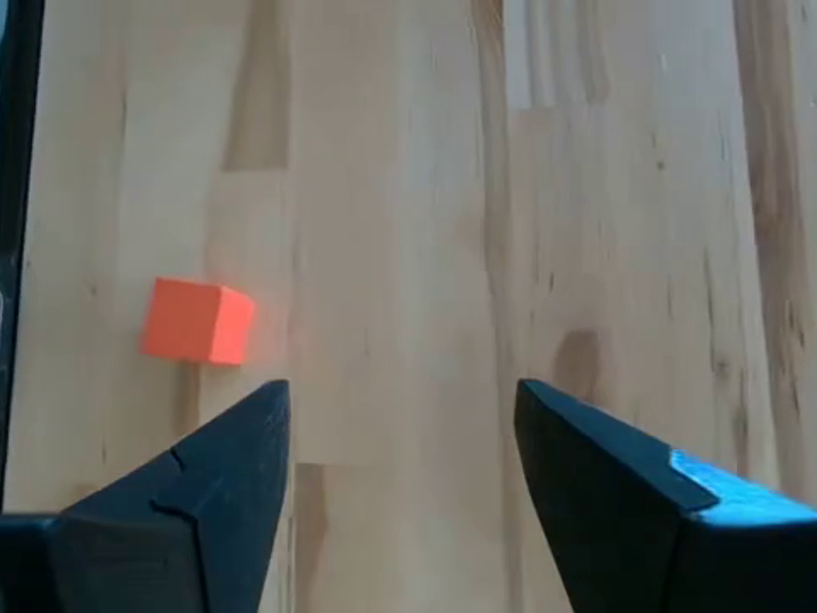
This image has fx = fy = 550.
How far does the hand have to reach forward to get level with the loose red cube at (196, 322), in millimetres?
Measured along the approach axis, the fingertips are short of the loose red cube at (196, 322) by 95 millimetres.
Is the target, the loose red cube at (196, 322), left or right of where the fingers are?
To grasp the loose red cube at (196, 322), the jaws have to slide left.
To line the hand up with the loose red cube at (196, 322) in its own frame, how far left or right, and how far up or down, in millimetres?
The alignment correction needed for the loose red cube at (196, 322) in the tool frame is 70 millimetres left and 22 millimetres down.
